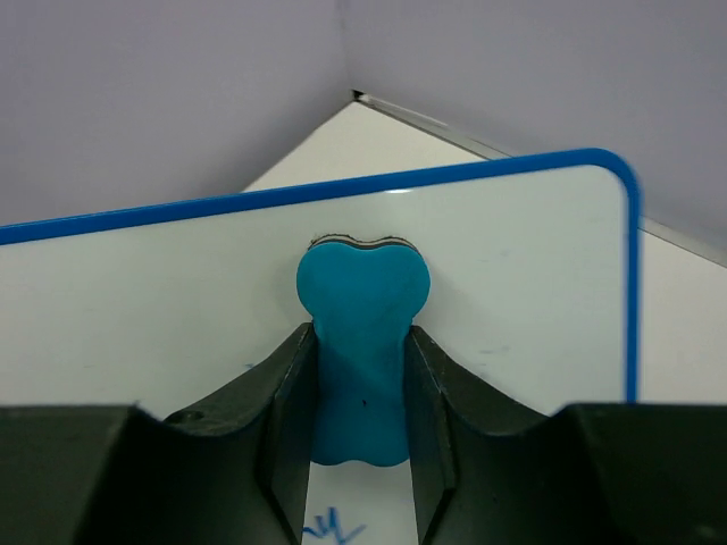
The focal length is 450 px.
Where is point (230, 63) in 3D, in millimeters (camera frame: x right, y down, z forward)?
(-186, -296, 631)

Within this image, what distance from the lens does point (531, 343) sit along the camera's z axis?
0.543 feet

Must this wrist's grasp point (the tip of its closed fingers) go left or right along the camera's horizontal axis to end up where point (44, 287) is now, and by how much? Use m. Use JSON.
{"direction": "left", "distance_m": 0.084}

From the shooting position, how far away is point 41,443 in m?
0.033

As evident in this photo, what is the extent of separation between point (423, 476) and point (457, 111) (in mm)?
691

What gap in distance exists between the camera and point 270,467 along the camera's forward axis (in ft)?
0.231

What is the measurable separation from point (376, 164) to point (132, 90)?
34.9 cm

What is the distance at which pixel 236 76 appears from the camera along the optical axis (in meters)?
0.649

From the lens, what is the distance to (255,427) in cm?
6.5

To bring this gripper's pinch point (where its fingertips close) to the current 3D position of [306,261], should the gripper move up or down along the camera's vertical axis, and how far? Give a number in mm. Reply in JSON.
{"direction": "up", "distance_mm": 21}

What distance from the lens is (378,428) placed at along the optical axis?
131 millimetres

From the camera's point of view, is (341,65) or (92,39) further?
(341,65)

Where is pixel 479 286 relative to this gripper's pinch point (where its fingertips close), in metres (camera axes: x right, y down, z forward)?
(0.044, -0.013, 0.007)

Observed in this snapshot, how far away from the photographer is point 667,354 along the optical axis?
474mm

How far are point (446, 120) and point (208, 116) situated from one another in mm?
372

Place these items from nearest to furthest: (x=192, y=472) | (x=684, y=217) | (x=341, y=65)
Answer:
1. (x=192, y=472)
2. (x=684, y=217)
3. (x=341, y=65)

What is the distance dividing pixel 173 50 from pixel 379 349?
0.585m

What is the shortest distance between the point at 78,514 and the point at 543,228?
15.3 centimetres

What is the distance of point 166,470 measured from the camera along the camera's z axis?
0.042 m

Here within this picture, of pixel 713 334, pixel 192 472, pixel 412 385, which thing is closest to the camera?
pixel 192 472

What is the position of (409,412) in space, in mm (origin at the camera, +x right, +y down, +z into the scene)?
(12, 36, 113)

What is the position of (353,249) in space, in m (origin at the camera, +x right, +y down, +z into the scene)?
(-0.002, -0.006, 0.123)

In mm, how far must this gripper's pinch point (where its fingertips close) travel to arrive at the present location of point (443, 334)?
34

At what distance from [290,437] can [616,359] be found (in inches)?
5.57

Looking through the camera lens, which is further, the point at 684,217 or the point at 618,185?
the point at 684,217

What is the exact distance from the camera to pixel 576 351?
17.0cm

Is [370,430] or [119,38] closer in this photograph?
[370,430]
